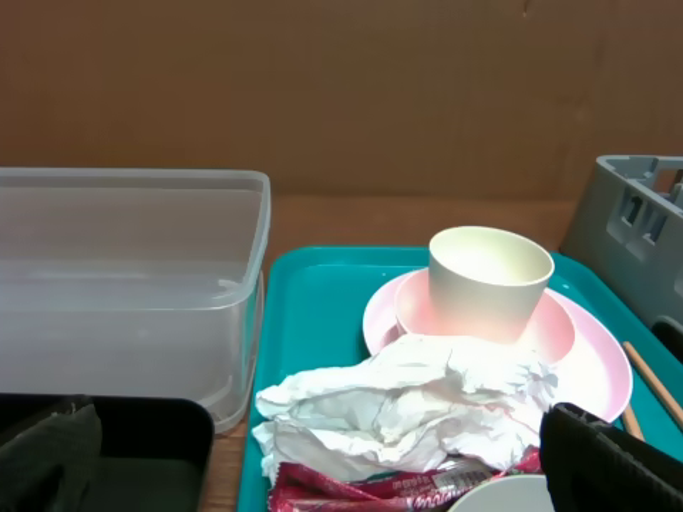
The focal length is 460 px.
**Question:** Please say distance from gripper finger tip until the red-and-white wrapper. Report lengths in mm.
**Answer:** Approximately 162 millimetres

**Question:** How deep is the teal plastic serving tray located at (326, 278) relative to the fingertips, in the gripper's pointing direction (mm)?
**Answer:** Approximately 314 millimetres

**Question:** how much further forward from the fingertips to the pink plate located at (592, 370)
Report lengths in mm.
**Answer:** Approximately 186 millimetres

**Question:** left/right distance from the fingertips to the pink plate located at (592, 370)
Report lengths in mm.
**Answer:** Right 190 millimetres

